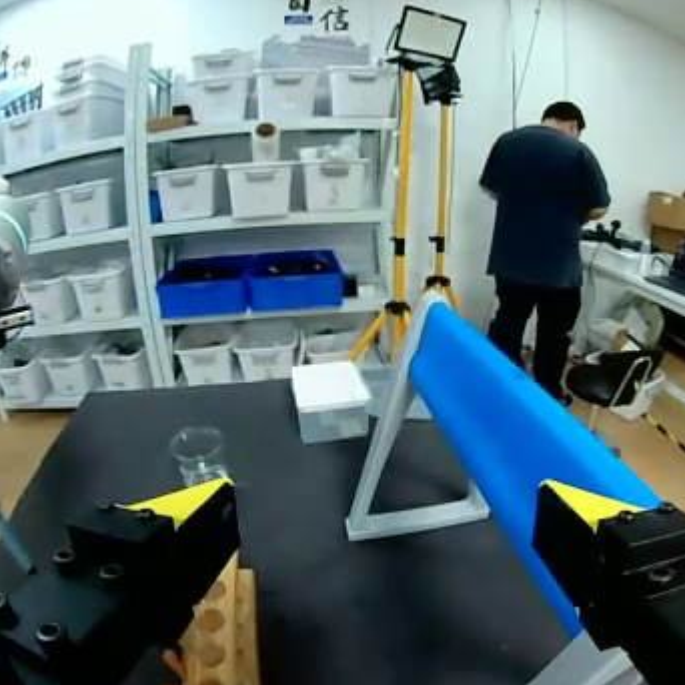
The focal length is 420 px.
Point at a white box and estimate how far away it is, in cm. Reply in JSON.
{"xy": [329, 391], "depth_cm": 60.9}
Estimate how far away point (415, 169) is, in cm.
223.7
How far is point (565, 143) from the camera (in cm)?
144.0
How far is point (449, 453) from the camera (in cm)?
57.6
